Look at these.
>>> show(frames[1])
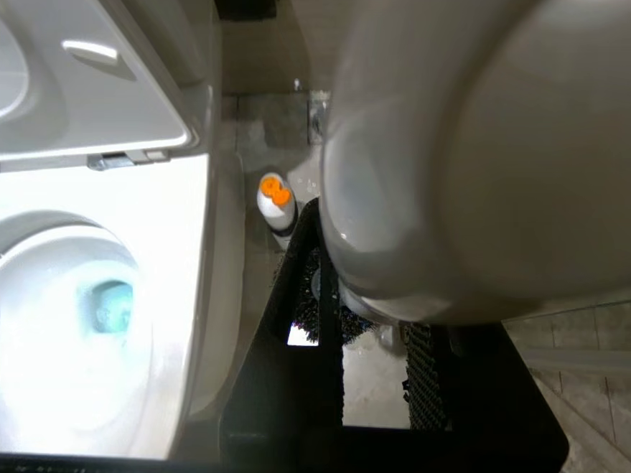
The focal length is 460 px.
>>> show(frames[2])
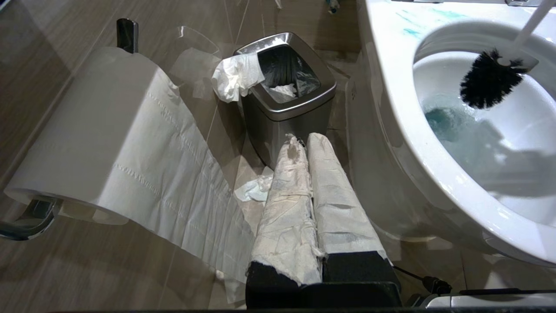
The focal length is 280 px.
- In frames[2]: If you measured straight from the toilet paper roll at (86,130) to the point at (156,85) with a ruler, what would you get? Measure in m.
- 0.058 metres
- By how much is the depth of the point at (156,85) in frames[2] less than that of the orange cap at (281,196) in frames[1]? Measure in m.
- 0.490 metres
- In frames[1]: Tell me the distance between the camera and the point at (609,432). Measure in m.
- 0.820 metres
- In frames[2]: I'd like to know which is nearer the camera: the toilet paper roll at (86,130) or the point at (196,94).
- the toilet paper roll at (86,130)
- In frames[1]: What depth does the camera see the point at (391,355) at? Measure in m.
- 0.893 metres
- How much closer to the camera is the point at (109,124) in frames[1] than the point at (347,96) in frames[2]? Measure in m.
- 0.467 metres
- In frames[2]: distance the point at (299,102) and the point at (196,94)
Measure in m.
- 0.212 metres
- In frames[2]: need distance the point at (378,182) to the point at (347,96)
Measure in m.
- 0.361 metres
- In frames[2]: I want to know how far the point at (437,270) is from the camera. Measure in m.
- 0.740 metres
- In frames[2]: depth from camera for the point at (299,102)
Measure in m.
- 0.605 metres
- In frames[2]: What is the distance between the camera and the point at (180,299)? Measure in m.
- 0.498 metres
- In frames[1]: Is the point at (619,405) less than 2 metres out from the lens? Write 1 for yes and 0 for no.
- 1
